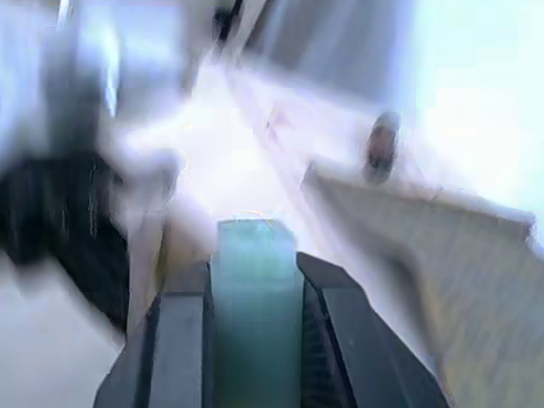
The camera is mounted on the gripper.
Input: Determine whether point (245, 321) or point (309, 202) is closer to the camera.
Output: point (245, 321)
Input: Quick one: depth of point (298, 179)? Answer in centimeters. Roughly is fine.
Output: 51 centimeters
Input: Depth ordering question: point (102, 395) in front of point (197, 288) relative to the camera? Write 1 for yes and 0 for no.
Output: 1
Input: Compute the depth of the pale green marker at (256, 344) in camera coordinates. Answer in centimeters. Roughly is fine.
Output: 8 centimeters
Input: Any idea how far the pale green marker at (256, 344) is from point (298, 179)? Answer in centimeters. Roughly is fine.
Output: 43 centimeters
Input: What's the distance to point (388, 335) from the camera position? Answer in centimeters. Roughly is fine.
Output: 7 centimeters
